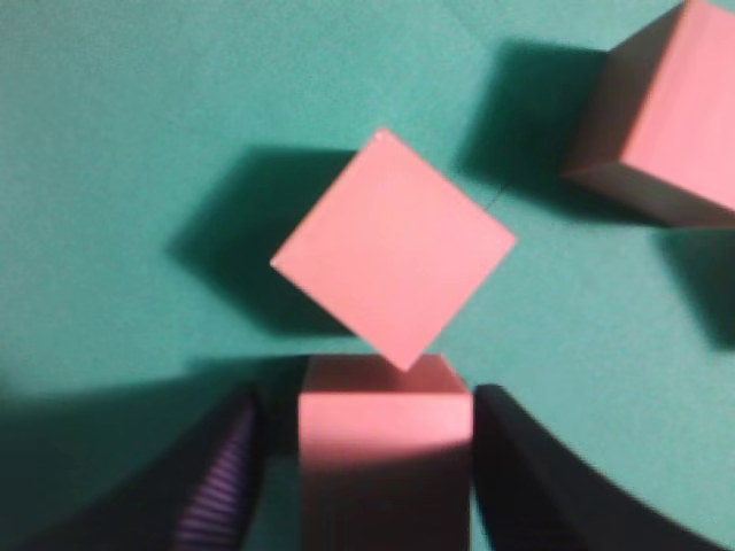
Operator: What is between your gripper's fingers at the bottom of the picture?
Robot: A pinkish-red block
Operator: If I'm looking through this camera, how far away is the point at (519, 382)?
Robot: The camera is 130mm from the point at (519, 382).
Operator: Estimate the distance from the camera to the neighbour cube at (393, 255).
Robot: It's 98mm away.
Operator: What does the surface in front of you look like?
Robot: It is a plain, smooth green surface.
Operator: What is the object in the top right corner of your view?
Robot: It is a pinkish-red cube, partly cut off by the edge of the picture.
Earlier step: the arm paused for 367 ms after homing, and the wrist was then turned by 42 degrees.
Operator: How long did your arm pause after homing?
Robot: My arm paused for 367 ms after homing.
